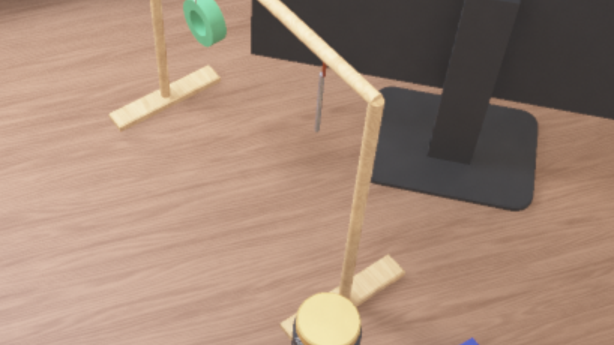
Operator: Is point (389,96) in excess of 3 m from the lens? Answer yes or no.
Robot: No
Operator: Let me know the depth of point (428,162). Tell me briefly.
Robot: Approximately 1.159 m.
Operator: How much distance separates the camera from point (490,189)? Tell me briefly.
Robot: Estimated at 1.137 m.
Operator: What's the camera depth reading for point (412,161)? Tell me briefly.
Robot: Point (412,161) sits about 1.159 m away.
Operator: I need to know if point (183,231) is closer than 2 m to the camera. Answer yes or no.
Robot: Yes
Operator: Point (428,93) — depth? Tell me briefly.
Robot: The camera is 1.234 m from point (428,93).
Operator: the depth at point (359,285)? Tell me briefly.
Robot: Somewhere near 1.038 m.
